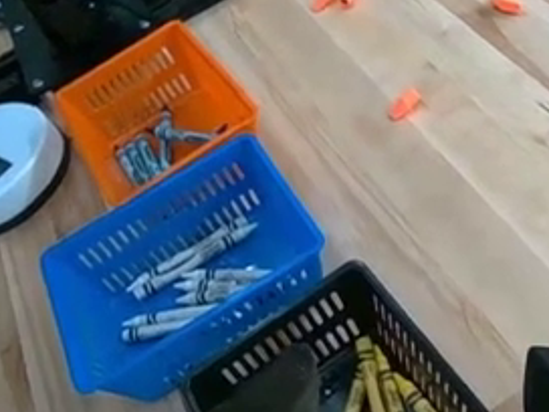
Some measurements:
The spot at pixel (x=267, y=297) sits 36 cm from the camera.
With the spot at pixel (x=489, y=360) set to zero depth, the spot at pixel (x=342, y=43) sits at 21 cm.
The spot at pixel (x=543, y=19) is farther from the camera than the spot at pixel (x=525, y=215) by 10 cm.
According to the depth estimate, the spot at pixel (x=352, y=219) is 43 cm from the camera.
